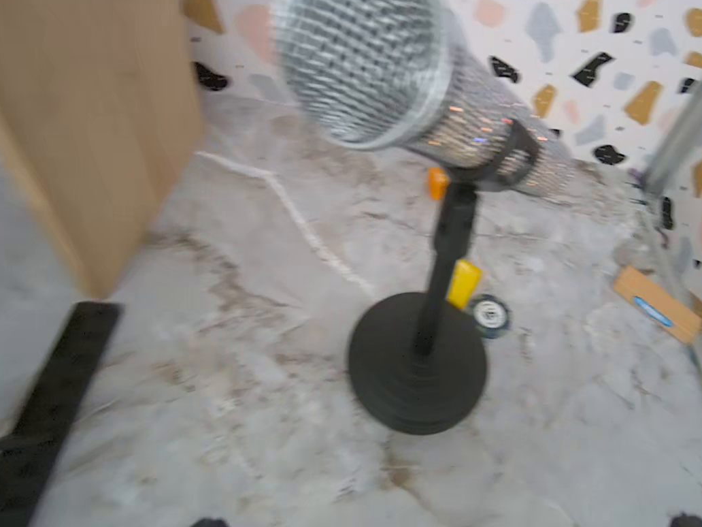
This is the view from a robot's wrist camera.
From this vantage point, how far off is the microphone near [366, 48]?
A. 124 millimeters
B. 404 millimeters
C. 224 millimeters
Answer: A
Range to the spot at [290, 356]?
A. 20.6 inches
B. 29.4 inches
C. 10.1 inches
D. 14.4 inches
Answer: D
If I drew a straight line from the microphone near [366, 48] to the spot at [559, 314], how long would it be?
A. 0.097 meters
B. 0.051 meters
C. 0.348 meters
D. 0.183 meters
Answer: C
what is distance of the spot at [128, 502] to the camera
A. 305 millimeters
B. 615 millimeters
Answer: A
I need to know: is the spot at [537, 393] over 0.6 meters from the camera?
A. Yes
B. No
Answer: B
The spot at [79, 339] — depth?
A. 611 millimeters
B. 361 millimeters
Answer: B
